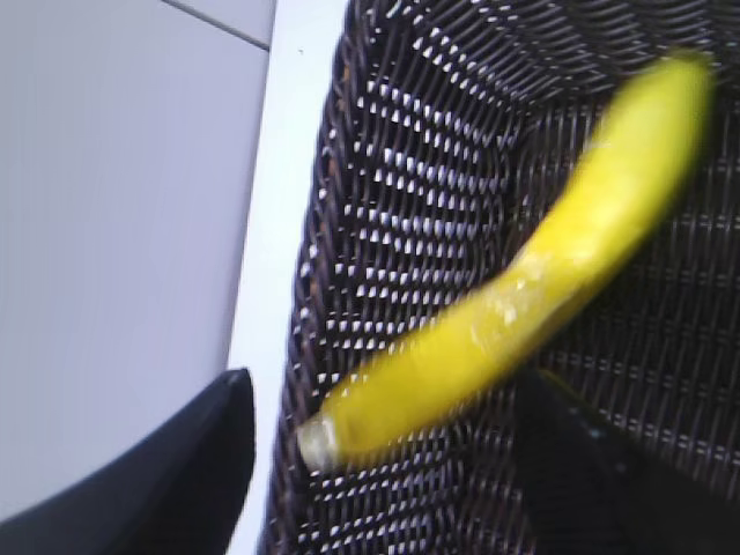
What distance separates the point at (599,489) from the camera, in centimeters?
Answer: 8.2 centimeters
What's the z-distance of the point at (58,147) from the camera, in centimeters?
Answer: 33.0 centimeters
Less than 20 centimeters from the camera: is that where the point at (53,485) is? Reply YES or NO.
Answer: NO
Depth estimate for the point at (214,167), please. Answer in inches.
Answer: 15.6 inches
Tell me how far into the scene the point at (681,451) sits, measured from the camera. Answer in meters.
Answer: 0.206 meters
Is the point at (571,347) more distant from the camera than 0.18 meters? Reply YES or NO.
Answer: YES
